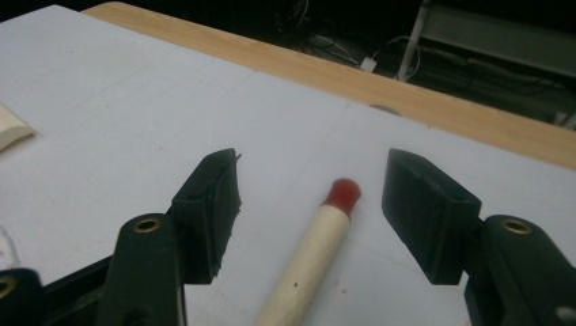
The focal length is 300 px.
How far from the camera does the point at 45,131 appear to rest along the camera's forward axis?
27.3cm

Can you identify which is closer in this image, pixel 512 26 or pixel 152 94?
pixel 152 94

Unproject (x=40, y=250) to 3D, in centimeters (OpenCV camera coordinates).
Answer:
(-16.4, 5.8, 19.4)

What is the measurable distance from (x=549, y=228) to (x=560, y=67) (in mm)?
1441

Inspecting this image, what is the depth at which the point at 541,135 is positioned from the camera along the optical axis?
305 mm

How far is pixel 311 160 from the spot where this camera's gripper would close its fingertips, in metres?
0.141

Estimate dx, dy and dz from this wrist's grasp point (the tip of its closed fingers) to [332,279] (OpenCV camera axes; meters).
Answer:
(0.019, 0.066, 0.072)

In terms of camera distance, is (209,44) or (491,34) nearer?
(209,44)

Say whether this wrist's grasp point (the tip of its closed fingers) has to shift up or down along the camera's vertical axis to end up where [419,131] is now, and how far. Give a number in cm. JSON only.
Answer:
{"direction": "up", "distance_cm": 3.7}

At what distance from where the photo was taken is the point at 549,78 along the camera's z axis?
148.7 centimetres

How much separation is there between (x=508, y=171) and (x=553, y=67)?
140.6cm

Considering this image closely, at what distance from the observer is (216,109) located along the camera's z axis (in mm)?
299

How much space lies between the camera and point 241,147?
0.263 meters

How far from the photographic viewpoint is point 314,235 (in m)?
0.180

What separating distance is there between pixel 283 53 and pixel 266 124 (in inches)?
6.92

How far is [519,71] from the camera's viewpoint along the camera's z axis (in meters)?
1.514

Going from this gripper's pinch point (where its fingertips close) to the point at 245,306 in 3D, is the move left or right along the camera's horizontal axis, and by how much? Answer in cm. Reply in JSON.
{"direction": "left", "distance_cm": 3.4}

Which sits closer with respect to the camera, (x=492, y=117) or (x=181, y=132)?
(x=181, y=132)

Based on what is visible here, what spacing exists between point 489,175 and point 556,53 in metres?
1.398

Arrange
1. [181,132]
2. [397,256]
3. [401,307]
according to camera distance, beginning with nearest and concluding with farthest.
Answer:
[401,307] → [397,256] → [181,132]

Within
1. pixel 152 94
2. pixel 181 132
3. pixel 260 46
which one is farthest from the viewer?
pixel 260 46

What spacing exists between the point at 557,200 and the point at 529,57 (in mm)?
1397

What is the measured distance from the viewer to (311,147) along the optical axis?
264mm

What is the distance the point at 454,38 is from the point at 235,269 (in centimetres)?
155.1

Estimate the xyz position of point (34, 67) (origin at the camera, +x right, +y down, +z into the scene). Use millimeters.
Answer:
(-302, -114, 350)

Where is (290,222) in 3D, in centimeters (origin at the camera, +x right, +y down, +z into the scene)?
(0.2, 4.2, 21.2)

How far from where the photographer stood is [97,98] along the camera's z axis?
0.309 metres
